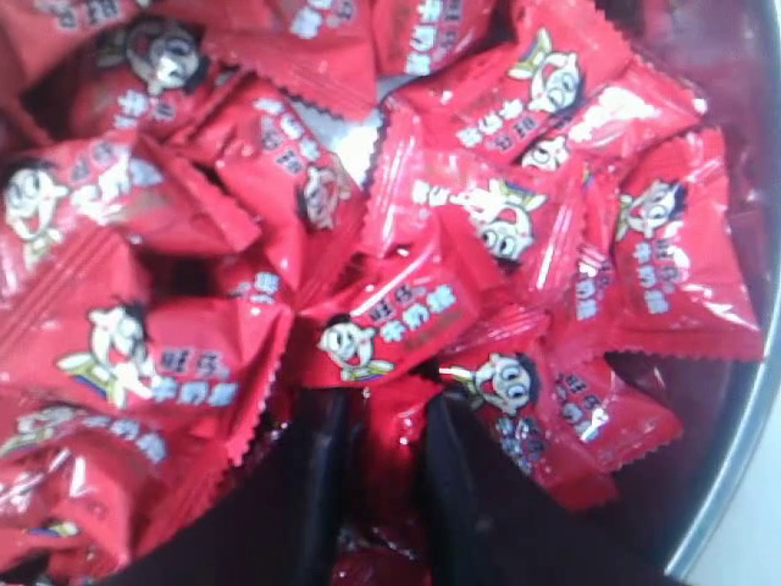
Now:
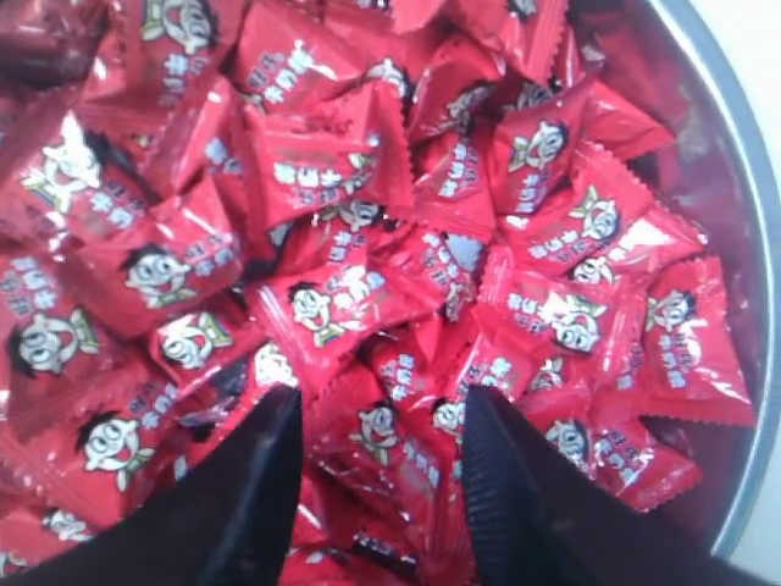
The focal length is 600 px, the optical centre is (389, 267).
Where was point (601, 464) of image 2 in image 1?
[551, 417]
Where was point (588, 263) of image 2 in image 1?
[540, 147]
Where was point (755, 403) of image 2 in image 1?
[764, 329]
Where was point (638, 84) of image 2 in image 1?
out of view
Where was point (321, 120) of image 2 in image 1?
out of view
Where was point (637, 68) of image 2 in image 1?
out of view
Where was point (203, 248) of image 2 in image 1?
out of view
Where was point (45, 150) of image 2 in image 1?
out of view
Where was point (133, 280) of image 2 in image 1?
out of view
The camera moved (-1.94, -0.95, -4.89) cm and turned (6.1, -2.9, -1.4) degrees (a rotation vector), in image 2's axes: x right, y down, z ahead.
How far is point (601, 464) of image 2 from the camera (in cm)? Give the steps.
Match in image 1: (551, 417)
Lens distortion: small
Without the rotation = (551, 417) rotated by (-6.1, 2.9, 1.4) degrees = (585, 494)
Disparity in y = 494 - 464 = 30 px
Pixels from centre = 494 - 267 = 227 px
Depth = (focal length * move down - pixels from centre * move ahead) / disparity = (600 * (-0.95) - 227 * (-4.89)) / 30 = (-570 - (-1110.03)) / 30 = 540.03 / 30 = 18.0 cm
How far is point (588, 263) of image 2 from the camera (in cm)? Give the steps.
Match in image 1: (540, 147)
Lens distortion: small
Without the rotation = (540, 147) rotated by (-6.1, 2.9, 1.4) degrees = (572, 215)
Disparity in y = 215 - 263 = -48 px
Pixels from centre = 215 - 267 = -52 px
Depth = (focal length * move down - pixels from centre * move ahead) / disparity = (600 * (-0.95) - (-52) * (-4.89)) / (-48) = (-570 - 254.28) / (-48) = -824.28 / (-48) = 17.2 cm
